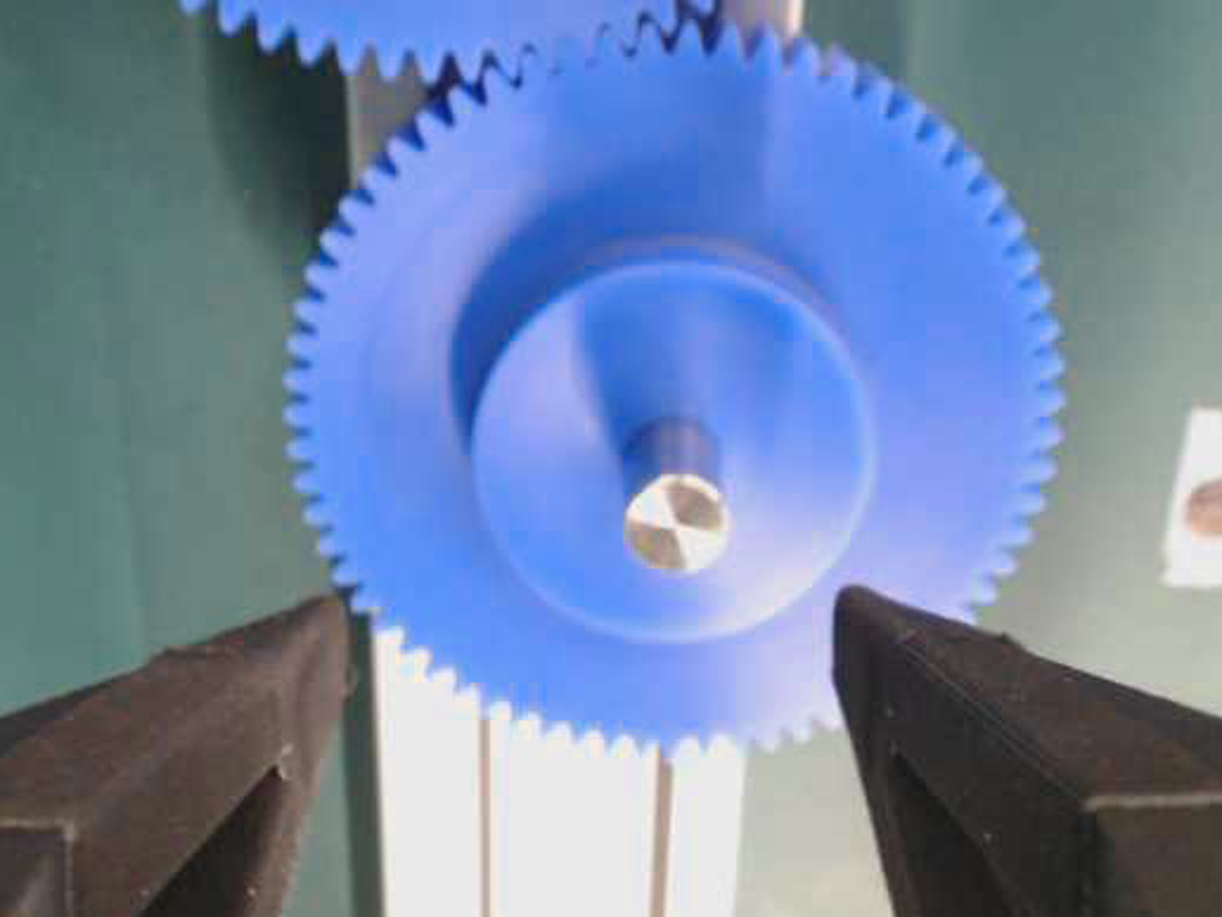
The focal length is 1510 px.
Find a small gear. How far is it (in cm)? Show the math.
Pixel: (673, 344)
Edge pixels: (298, 330), (1056, 436)
Span in pixels = sqrt((1056 - 298)**2 + (436 - 330)**2) = 765 px
True span ~ 10.2 cm
Depth = focal length * true span / span in pixels = 1510 * 10.2 / 765 = 20.1 cm
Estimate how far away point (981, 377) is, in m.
0.20
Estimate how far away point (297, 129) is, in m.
0.24
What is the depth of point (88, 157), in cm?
23.9
